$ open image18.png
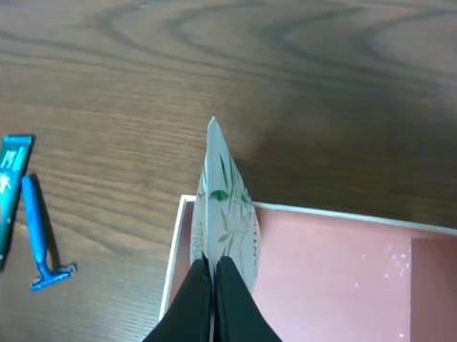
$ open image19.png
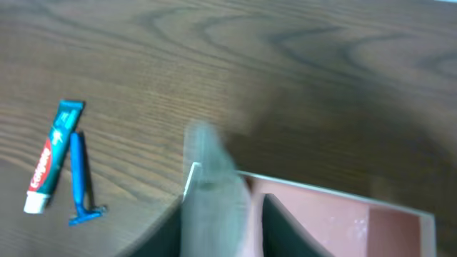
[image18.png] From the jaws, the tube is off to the left as seen in the photo.
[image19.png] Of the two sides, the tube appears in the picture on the left.
